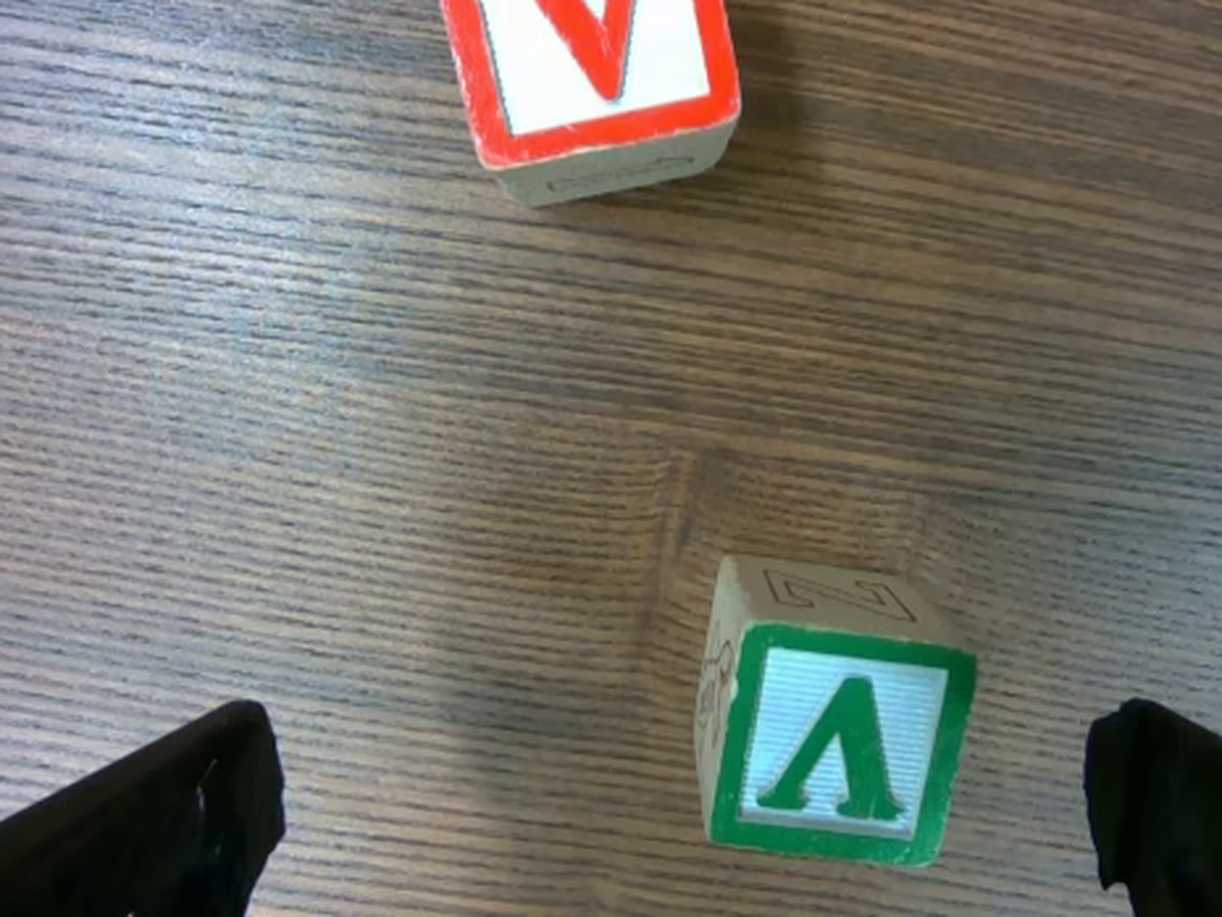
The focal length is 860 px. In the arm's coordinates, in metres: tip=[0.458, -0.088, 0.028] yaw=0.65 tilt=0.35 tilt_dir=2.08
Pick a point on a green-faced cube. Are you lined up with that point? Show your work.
Green-faced cube: pixel (839, 666)
Going straight down, the gripper lands at: (681, 643)
Error right in the image ≈ 0.018 m
Error up in the image ≈ 0.007 m (measured in the arm's xy plane; from this camera angle, the point appears below the landing spot)
Image right, in the arm's axes = (cos(yaw), sin(yaw)) = (cos(0.65), sin(0.65)) = (0.796, 0.605)
Image up, in the arm's axes = (-sin(yaw), cos(yaw)) = (-0.605, 0.796)
Move = error right * image right + error up * image up = 0.018 * (0.796, 0.605) + 0.007 * (-0.605, 0.796) = (0.010, 0.016) m
New position = tip + move = (0.458, -0.088) + (0.010, 0.016) = (0.468, -0.072) m
Length of the move = sqrt(0.010^2 + 0.016^2) = 0.019 m
Lined up (within 0.02 m)? 0.019 < 0.02, so yes
